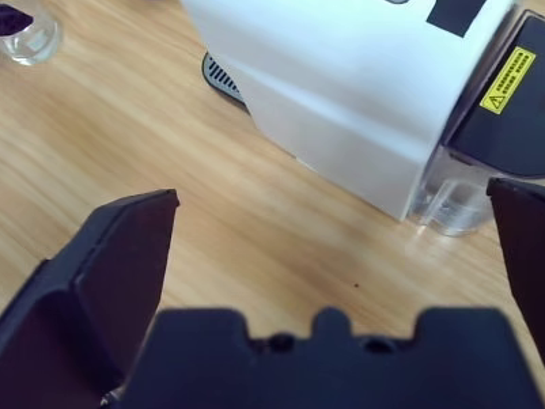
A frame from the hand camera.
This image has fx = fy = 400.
Q: How far does the coffee machine at (318, 44) sit from the spot at (26, 16)?
A: Somewhere around 14.9 inches.
Q: How far from the camera would you say the spot at (48, 227) is?
A: 17.5 inches or so.
Q: How far is the coffee machine at (318, 44) from me, looking through this camera?
A: Depth: 8.7 inches.
Q: Camera-to-spot at (283, 295) range?
A: About 14.7 inches.
